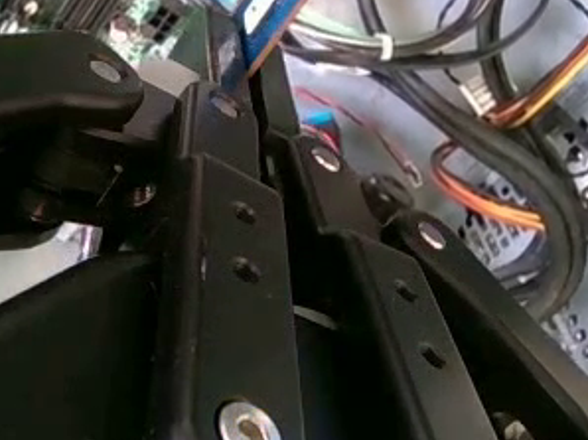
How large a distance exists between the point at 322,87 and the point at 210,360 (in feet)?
0.792

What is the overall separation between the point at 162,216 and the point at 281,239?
0.014m

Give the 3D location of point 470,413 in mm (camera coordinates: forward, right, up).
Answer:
(83, 17, -19)

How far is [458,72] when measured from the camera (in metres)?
0.282

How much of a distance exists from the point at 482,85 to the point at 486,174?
0.038 meters

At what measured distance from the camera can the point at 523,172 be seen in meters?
0.248

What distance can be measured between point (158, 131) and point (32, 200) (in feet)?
0.067

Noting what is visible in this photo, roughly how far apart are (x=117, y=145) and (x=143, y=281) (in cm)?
2.7

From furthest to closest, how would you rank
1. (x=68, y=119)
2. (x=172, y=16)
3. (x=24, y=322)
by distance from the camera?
(x=172, y=16) → (x=68, y=119) → (x=24, y=322)

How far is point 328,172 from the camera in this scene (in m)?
0.124

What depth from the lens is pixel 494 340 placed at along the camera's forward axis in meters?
0.106

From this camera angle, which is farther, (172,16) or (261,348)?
(172,16)

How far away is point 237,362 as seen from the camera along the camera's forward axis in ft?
0.238

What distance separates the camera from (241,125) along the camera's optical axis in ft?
0.383

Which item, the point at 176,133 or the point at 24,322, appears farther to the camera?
the point at 176,133

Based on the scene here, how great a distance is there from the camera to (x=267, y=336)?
0.078 metres

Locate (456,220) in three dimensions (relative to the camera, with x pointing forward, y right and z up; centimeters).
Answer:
(35.0, 7.0, 0.1)

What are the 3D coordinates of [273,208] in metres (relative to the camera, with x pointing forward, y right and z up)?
(0.097, -0.003, 0.002)

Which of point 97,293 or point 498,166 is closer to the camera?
point 97,293

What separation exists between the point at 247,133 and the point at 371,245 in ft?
0.091

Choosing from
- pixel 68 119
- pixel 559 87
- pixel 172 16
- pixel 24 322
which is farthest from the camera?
pixel 172 16

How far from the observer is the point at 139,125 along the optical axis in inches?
4.28

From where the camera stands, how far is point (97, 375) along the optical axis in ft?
0.234
